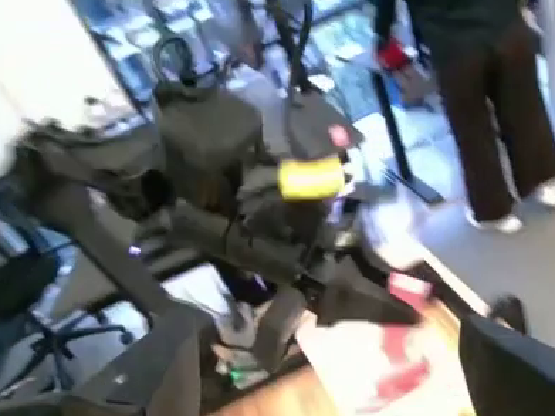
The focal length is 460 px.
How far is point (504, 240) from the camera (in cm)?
207.5
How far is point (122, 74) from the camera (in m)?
2.82
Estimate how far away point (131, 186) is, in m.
0.35
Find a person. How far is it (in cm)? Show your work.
Location: (497, 97)
Endpoints: (448, 119), (540, 92)
Apparent size = sqrt((540 - 448)^2 + (119 - 92)^2) = 96 px
Real size: about 36.2 cm
Depth = focal length * real size / apparent size = 460 * 36.2 / 96 = 173.5 cm
